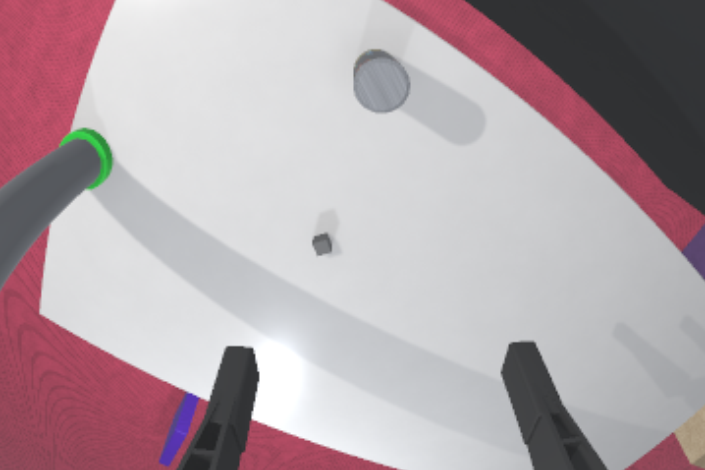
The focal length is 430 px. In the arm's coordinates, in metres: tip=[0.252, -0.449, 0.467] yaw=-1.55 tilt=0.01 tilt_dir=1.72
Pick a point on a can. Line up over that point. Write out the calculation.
Can: pixel (379, 81)
Going straight down, the gripper lands at: (362, 107)
Error right in the picture ≈ 0.014 m
Error up in the picture ≈ 0.052 m
Picture right, in the arm's axes = (cos(yaw), sin(yaw)) = (cos(-1.55), sin(-1.55)) = (0.021, -1.000)
Picture up, in the arm's axes = (-sin(yaw), cos(yaw)) = (1.000, 0.021)
Move = error right × picture right + error up × picture up = 0.014 × (0.021, -1.000) + 0.052 × (1.000, 0.021) = (0.052, -0.013) m
Target = tip + move = (0.252, -0.449) + (0.052, -0.013) = (0.304, -0.462) m
Distance to move = √(0.052² + (-0.013)²) = 0.054 m
Already lined up (within 0.02 m)? 0.054 ≥ 0.02, so no
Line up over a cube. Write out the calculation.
Cube: pixel (323, 244)
Going straight down, the gripper lands at: (362, 107)
Error right in the picture ≈ -0.053 m
Error up in the picture ≈ -0.184 m
Picture right, in the arm's axes = (cos(yaw), sin(yaw)) = (cos(-1.55), sin(-1.55)) = (0.021, -1.000)
Picture up, in the arm's axes = (-sin(yaw), cos(yaw)) = (1.000, 0.021)
Move = error right × picture right + error up × picture up = -0.053 × (0.021, -1.000) + (-0.184) × (1.000, 0.021) = (-0.185, 0.049) m
Target = tip + move = (0.252, -0.449) + (-0.185, 0.049) = (0.067, -0.400) m
Distance to move = √((-0.185)² + 0.049²) = 0.191 m
Already lined up (within 0.02 m)? 0.191 ≥ 0.02, so no
